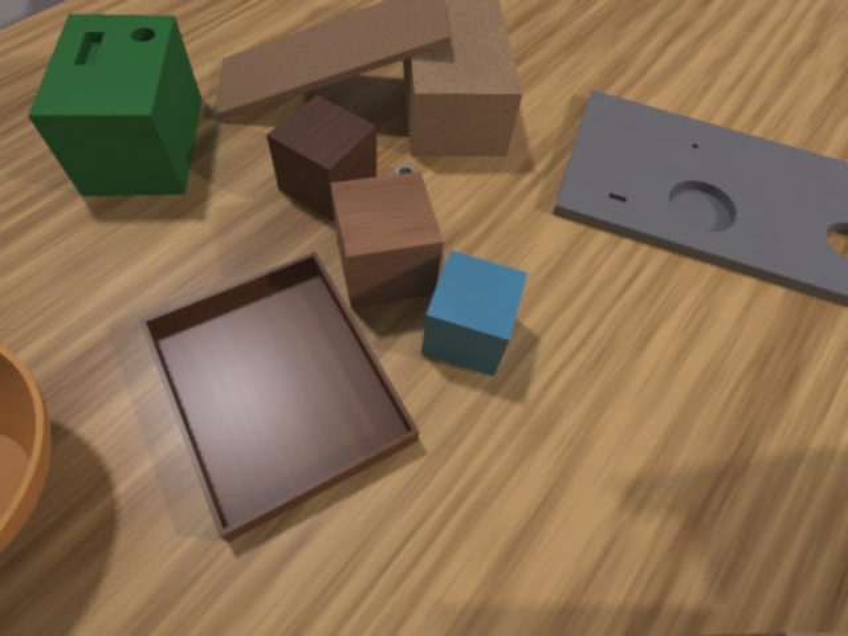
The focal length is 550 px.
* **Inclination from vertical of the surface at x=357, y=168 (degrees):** 0°
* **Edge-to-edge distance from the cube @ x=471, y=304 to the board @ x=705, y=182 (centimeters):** 8.3 cm
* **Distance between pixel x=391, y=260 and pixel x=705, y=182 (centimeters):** 23.1 cm
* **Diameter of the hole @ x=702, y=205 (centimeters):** 4.4 cm
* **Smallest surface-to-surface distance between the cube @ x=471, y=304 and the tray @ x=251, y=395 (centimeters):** 2.5 cm
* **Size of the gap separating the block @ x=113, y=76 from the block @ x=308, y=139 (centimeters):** 5.7 cm
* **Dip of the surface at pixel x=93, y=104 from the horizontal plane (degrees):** 0°
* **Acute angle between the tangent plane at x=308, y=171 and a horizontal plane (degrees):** 90°
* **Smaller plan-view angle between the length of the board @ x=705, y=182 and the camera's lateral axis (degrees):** 20°
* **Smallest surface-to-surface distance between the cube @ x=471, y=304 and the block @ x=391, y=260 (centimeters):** 0.4 cm
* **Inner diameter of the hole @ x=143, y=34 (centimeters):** 1.4 cm
